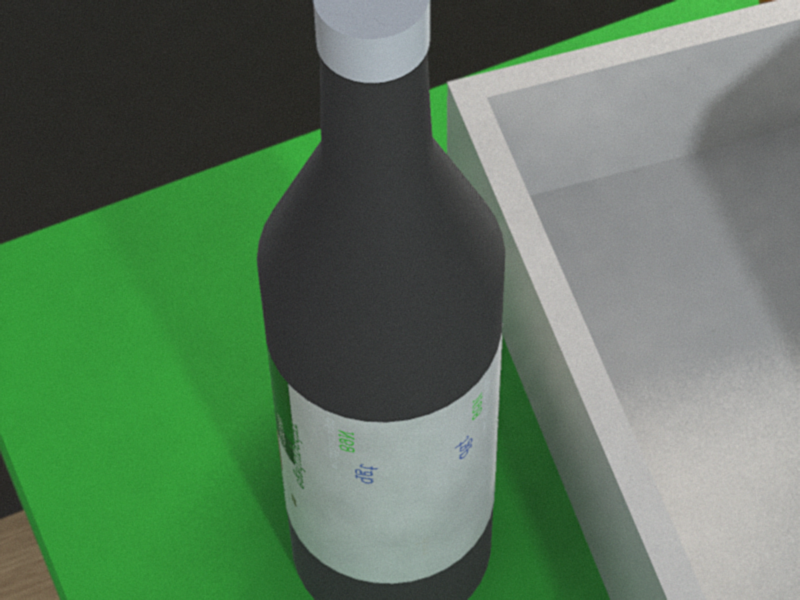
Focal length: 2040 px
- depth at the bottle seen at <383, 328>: 596mm
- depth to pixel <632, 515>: 697mm
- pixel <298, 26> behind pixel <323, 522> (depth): 652mm
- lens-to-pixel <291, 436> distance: 670mm
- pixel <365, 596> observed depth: 734mm
